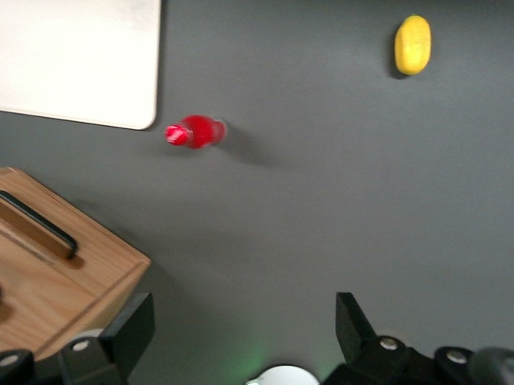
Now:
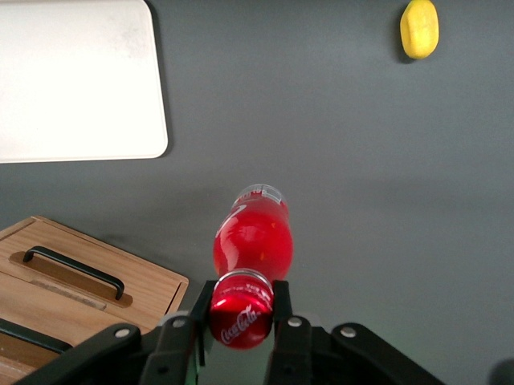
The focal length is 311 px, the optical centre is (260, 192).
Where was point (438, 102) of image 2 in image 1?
[425, 121]
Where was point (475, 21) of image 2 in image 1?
[469, 48]
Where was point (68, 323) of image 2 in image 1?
[8, 268]
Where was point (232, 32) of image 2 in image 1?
[234, 21]
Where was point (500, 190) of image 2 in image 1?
[479, 223]
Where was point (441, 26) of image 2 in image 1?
[433, 45]
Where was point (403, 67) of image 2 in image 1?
[393, 82]
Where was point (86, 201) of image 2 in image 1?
[65, 162]
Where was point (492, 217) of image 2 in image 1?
[468, 250]
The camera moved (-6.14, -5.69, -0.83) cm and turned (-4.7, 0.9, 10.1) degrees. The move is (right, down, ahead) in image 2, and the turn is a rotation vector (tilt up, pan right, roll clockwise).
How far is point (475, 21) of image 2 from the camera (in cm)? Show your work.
In image 1: (469, 48)
Lens distortion: small
With the camera's turn undone = (469, 48) rotated by (4.7, -0.9, -10.1) degrees = (440, -19)
Disparity in y = -19 - 21 = -40 px
Pixels from centre = -19 - 192 = -211 px
Depth = (focal length * move down - pixels from centre * move ahead) / disparity = (311 * (-5.69) - (-211) * (-0.83)) / (-40) = (-1769.59 - 175.13) / (-40) = -1944.72 / (-40) = 48.6 cm
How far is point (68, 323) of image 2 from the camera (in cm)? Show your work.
In image 1: (8, 268)
Lens distortion: small
With the camera's turn undone = (8, 268) rotated by (4.7, -0.9, -10.1) degrees = (20, 285)
Disparity in x = 20 - 68 = -48 px
Pixels from centre = 20 - 260 = -240 px
Depth = (focal length * move right - pixels from centre * move ahead) / disparity = (311 * (-6.14) - (-240) * (-0.83)) / (-48) = (-1909.54 - 199.2) / (-48) = -2108.74 / (-48) = 43.9 cm
